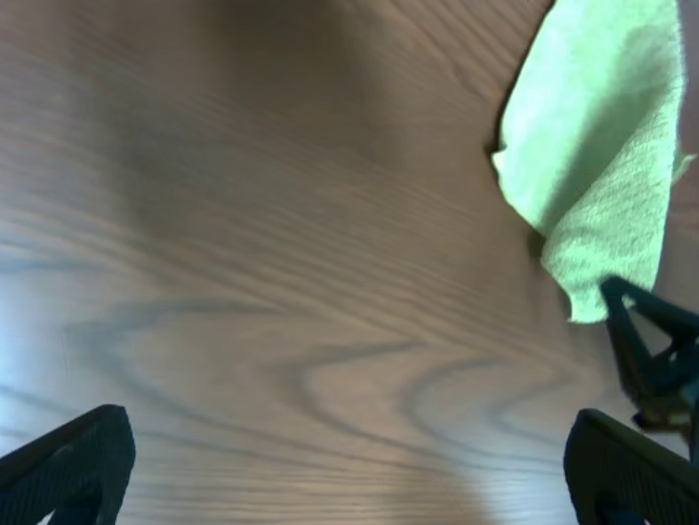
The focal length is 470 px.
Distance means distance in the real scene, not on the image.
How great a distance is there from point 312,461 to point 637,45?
1.389 ft

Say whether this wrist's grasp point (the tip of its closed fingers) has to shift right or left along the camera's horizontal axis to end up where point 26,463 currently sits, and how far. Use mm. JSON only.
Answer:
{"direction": "left", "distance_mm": 45}

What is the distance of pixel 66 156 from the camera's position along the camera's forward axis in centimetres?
21.4

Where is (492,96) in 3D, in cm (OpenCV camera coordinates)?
(10.4, -12.0, 34.5)

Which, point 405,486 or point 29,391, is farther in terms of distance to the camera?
point 405,486

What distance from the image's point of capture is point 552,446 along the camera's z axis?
0.442m

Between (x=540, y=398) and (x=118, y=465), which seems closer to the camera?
(x=118, y=465)

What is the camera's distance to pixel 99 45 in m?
0.215

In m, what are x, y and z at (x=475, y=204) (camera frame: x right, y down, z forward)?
(0.093, -0.042, 0.350)

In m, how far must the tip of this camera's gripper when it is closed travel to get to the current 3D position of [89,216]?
0.184

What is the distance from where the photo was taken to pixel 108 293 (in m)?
0.230

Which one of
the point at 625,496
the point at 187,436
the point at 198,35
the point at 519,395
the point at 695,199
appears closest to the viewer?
the point at 625,496

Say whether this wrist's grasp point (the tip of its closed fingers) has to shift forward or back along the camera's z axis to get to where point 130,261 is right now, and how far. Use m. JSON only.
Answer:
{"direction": "forward", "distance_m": 0.138}

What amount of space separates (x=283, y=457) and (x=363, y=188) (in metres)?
0.175

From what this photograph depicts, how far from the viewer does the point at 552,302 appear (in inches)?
16.23

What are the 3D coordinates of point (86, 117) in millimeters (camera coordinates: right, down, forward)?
(-122, -67, 216)

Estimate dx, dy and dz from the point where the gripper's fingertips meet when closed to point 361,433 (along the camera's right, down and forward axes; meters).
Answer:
(0.010, 0.083, 0.228)

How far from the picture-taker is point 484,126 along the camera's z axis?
0.345 meters

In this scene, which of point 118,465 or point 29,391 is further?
point 29,391

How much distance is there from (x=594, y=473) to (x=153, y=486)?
24.1cm

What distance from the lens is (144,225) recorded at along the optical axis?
23.5 centimetres

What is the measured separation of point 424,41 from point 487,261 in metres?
0.164

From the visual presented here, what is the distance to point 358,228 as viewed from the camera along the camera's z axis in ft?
0.986

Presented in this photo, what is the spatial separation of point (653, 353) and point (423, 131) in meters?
0.217

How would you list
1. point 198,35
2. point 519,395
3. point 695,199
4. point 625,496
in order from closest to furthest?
point 625,496 < point 198,35 < point 519,395 < point 695,199

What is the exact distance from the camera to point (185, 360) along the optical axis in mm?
254

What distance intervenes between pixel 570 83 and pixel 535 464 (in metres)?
0.332
